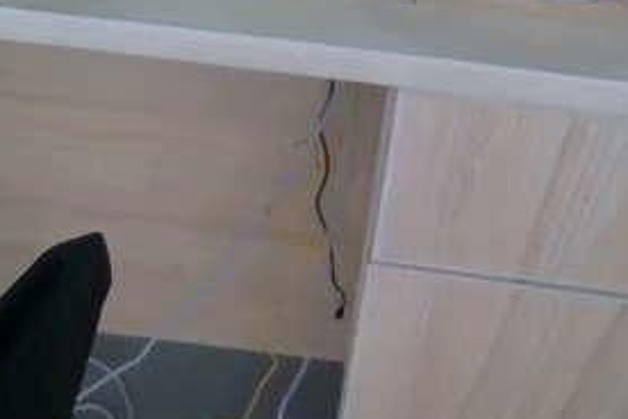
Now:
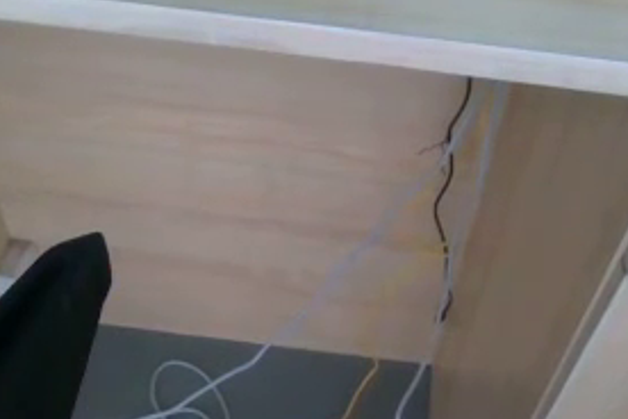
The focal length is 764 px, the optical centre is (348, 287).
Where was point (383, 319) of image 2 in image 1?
[285, 316]
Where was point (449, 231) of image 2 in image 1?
[335, 226]
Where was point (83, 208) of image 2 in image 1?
out of view
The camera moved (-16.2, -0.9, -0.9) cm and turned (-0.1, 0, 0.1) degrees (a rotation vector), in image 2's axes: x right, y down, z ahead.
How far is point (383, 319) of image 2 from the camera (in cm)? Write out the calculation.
Match in image 1: (285, 316)
Lens distortion: small
Corrected for the turn = (285, 316) rotated by (0.1, 0, -0.1) degrees = (285, 315)
Disparity in x = 285 - 383 = -98 px
Pixels from centre = 285 - 348 = -63 px
Depth = (focal length · move right - pixels from centre · move ahead) / disparity = (764 · (-16.2) - (-63) · (-0.9)) / (-98) = (-12376.8 - 56.7) / (-98) = -12433.5 / (-98) = 126.9 cm
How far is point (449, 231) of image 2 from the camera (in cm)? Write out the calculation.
Match in image 1: (335, 226)
Lens distortion: small
Corrected for the turn = (335, 226) rotated by (0.1, 0, -0.1) degrees = (335, 225)
Disparity in x = 335 - 449 = -114 px
Pixels from centre = 335 - 348 = -13 px
Depth = (focal length · move right - pixels from centre · move ahead) / disparity = (764 · (-16.2) - (-13) · (-0.9)) / (-114) = (-12376.8 - 11.7) / (-114) = -12388.5 / (-114) = 108.7 cm
